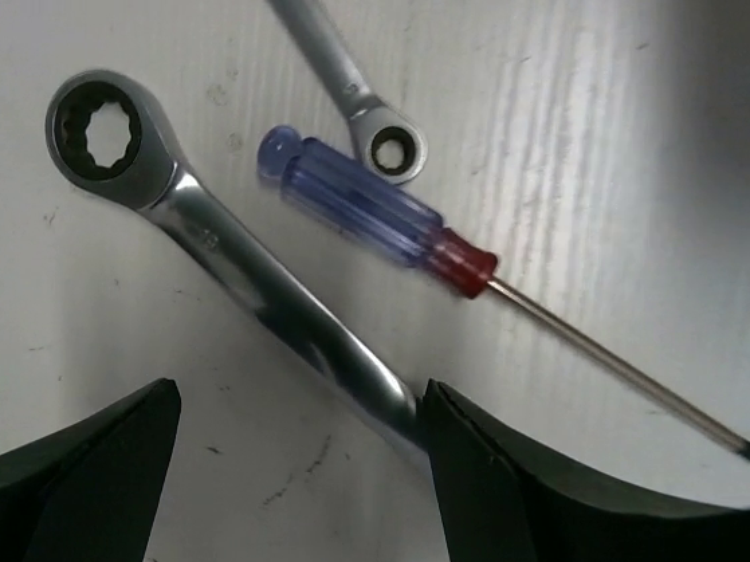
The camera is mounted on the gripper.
After mirroring the image top-to-bottom, which would appear higher, the large silver wrench located at (x=228, y=260) or the small wrench located at (x=356, y=86)? Answer in JSON. Answer: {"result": "the large silver wrench"}
Does the large silver wrench located at (x=228, y=260) fall inside the left half of the frame? Answer in JSON. Answer: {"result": "yes"}
Viewing this image upside down (turned, not mirrored), which side of the large silver wrench located at (x=228, y=260) is the small wrench located at (x=356, y=86) on, left or right? Answer in JSON. Answer: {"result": "left"}
